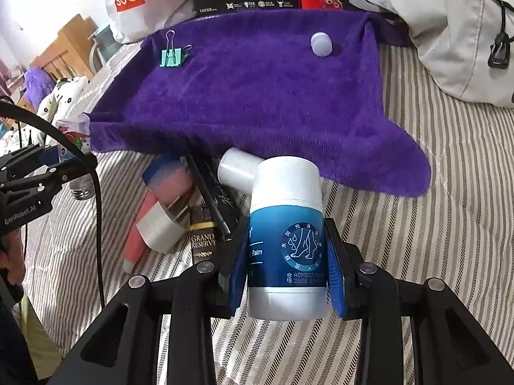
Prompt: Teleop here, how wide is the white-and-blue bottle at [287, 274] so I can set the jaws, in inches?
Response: 1.2

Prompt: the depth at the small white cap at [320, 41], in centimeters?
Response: 22.6

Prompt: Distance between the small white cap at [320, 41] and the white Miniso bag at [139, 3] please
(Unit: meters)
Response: 0.354

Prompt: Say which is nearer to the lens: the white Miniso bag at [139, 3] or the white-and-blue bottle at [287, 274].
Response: white-and-blue bottle

